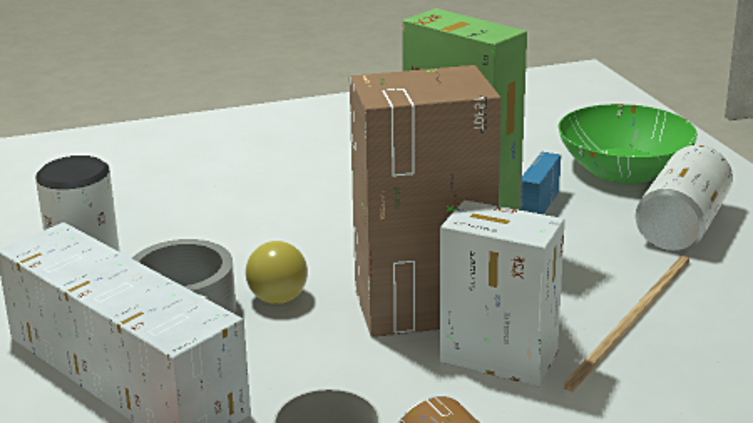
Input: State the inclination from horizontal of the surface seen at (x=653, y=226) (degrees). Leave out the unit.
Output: 90
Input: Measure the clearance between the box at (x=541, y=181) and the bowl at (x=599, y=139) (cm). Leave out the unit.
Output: 2.3
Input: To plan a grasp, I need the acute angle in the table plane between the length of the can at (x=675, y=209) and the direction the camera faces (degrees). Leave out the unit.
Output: 29
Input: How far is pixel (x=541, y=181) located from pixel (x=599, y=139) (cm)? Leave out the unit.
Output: 19.2
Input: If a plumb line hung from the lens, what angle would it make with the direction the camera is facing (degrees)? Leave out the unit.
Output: 63
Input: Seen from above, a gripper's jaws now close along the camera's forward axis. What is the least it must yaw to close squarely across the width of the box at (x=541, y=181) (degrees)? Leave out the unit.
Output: 66
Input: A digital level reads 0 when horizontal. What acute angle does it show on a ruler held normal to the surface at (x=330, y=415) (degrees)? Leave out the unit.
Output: 1
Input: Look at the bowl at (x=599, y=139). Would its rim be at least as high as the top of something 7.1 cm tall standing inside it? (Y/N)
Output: N
